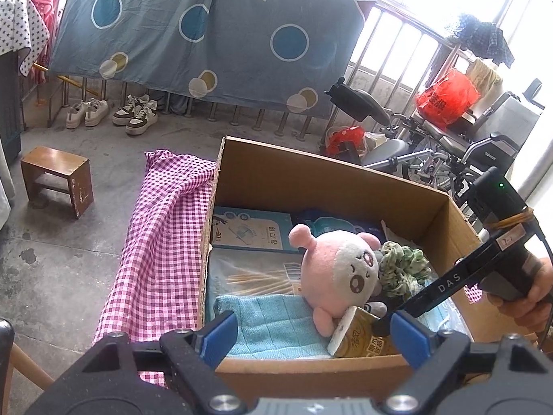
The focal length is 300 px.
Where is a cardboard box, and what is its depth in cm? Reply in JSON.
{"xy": [256, 174], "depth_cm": 39.3}
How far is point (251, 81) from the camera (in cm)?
152.2
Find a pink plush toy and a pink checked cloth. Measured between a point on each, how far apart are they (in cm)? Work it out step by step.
Pink plush toy: pixel (339, 275), depth: about 30.9 cm
Pink checked cloth: pixel (153, 293), depth: about 29.7 cm
Gap in the image plane: about 20.5 cm
Depth gap = 30.9 - 29.7 = 1.2 cm
Total distance = sqrt(gap in the image plane^2 + depth gap^2) = sqrt(20.5^2 + 1.2^2) = 20.5 cm
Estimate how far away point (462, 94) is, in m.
1.252
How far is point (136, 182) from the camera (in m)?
1.094
